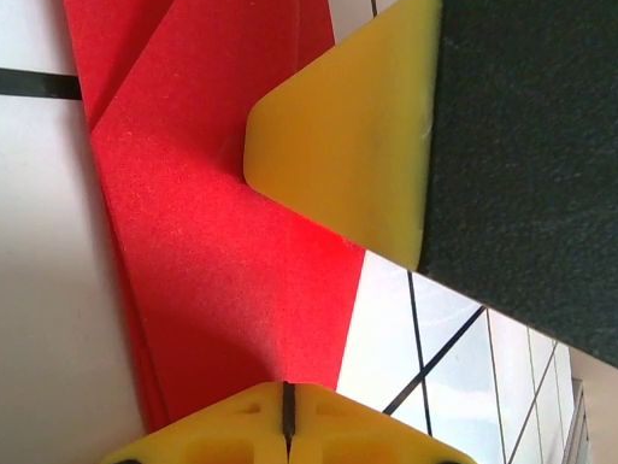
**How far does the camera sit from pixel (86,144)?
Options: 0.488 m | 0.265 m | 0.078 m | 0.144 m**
0.078 m

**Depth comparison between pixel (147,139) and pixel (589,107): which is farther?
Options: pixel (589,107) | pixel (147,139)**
pixel (147,139)

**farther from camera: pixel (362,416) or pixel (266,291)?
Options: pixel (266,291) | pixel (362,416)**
pixel (266,291)

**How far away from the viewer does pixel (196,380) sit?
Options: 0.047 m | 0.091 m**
0.091 m

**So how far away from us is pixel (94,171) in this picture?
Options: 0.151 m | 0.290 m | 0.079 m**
0.079 m

